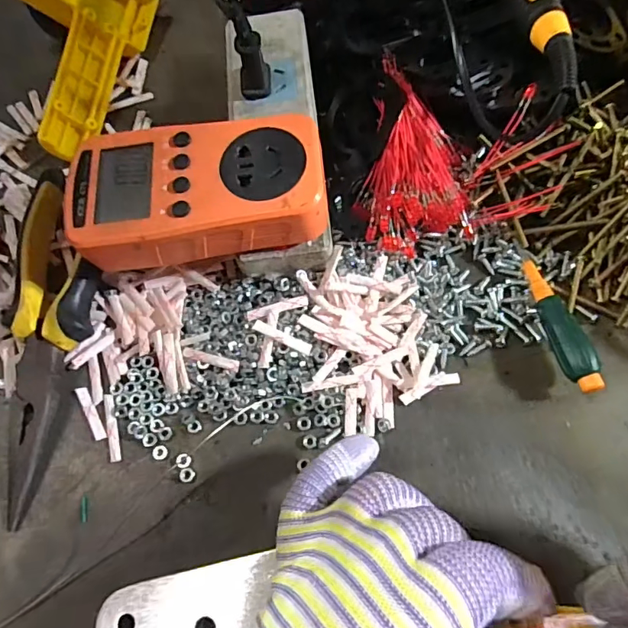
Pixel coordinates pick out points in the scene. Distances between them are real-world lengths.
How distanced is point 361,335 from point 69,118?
240 millimetres

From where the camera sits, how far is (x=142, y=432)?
0.251 m

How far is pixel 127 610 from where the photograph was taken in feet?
0.704

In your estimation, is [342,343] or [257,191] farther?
[342,343]

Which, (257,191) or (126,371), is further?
(126,371)

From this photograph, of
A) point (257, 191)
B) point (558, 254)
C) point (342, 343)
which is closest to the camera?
point (257, 191)

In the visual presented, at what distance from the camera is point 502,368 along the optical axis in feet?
0.875

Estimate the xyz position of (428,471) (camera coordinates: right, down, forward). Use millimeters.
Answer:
(58, 79, 244)

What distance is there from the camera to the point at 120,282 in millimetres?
281

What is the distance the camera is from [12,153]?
1.038ft

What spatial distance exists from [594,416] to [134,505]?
240 millimetres

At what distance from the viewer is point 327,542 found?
0.575 feet

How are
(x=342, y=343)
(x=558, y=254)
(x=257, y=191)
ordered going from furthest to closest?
(x=558, y=254), (x=342, y=343), (x=257, y=191)

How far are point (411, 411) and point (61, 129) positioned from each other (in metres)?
0.279

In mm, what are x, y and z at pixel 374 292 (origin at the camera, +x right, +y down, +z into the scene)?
(33, -12, 265)

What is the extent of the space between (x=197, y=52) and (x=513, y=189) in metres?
0.243

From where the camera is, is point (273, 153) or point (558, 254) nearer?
point (273, 153)

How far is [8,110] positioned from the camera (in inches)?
12.94

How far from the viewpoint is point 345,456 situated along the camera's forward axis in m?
0.211

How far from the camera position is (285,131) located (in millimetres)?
237

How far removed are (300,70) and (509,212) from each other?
0.503 ft

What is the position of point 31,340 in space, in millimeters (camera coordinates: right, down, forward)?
(-151, 14, 256)

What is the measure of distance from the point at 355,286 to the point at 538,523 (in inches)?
5.83
